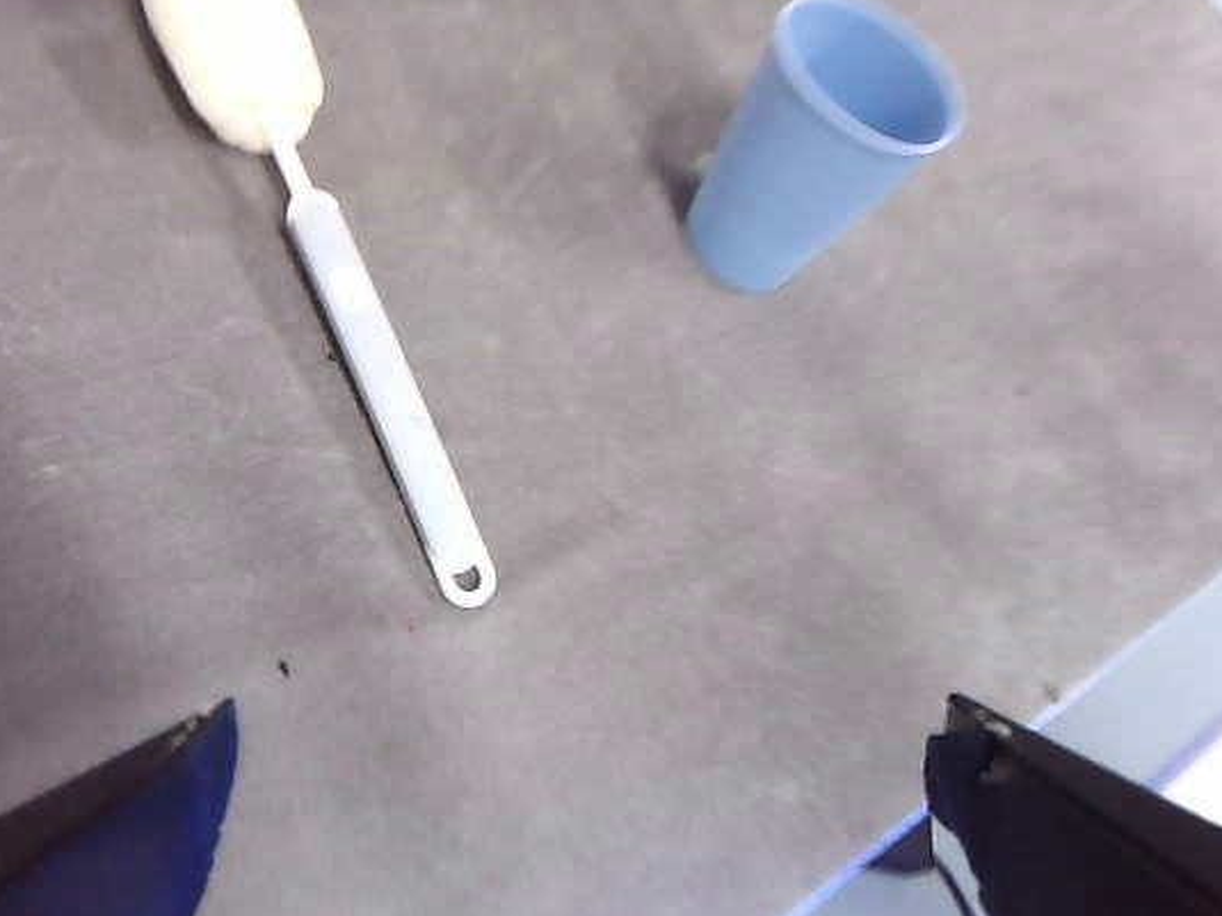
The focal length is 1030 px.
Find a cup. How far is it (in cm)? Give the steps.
Pixel: (814, 147)
Opposite edges: (751, 81), (863, 213)
Apparent size = √((863 − 751)² + (213 − 81)²) = 173 px
Actual size ≈ 7.0 cm
Depth = focal length × actual size ÷ apparent size = 1030 × 7.0 ÷ 173 = 41.7 cm
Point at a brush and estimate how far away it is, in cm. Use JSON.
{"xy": [364, 352], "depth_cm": 37.4}
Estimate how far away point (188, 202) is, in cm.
39.2
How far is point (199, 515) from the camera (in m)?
0.337
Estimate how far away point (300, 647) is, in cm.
32.9
